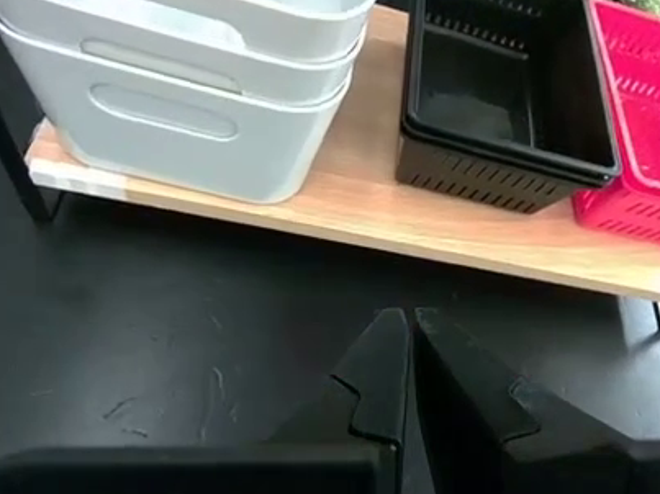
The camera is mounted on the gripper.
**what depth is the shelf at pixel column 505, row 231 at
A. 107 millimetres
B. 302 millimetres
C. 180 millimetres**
B

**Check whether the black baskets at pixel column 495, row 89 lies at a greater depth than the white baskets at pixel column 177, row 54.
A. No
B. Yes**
B

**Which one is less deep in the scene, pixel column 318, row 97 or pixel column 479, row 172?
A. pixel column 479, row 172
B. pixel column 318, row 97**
B

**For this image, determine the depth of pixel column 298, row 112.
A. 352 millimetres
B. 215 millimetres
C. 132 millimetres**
B

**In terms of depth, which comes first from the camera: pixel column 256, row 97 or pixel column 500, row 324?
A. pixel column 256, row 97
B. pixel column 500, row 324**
A

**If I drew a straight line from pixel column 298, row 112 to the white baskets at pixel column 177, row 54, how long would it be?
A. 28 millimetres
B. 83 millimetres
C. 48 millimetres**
C

